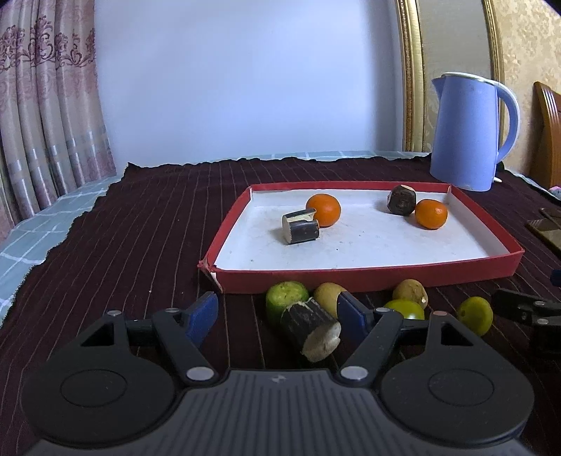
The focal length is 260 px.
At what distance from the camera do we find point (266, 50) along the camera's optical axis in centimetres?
73.9

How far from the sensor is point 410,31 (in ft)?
1.792

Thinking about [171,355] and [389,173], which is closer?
[171,355]

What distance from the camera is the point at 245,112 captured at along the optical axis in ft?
2.823

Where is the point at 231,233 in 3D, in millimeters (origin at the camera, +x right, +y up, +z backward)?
(-52, 1, -288)

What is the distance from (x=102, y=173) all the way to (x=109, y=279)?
1.049 metres

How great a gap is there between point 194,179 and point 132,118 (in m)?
0.683

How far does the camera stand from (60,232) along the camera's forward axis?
384mm

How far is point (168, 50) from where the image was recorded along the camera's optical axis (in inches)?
29.64

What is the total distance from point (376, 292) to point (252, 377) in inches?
7.17

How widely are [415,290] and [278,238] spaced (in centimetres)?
16.9

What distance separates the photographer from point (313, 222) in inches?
11.00

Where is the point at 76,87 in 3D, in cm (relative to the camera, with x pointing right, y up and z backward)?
(-88.0, 63.9, -74.9)

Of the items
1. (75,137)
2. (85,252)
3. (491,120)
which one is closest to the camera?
(85,252)

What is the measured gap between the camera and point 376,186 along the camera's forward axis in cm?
35.6

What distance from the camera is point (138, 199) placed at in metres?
0.470

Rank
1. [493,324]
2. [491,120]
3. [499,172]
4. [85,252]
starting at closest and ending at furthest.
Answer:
[493,324], [85,252], [491,120], [499,172]

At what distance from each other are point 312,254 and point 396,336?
196 millimetres

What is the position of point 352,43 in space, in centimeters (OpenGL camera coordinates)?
(24.9, 63.8, -68.6)

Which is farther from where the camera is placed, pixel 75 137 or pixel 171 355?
pixel 75 137

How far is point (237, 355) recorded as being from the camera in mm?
173

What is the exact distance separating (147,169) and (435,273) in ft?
2.376

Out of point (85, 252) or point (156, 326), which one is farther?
point (85, 252)
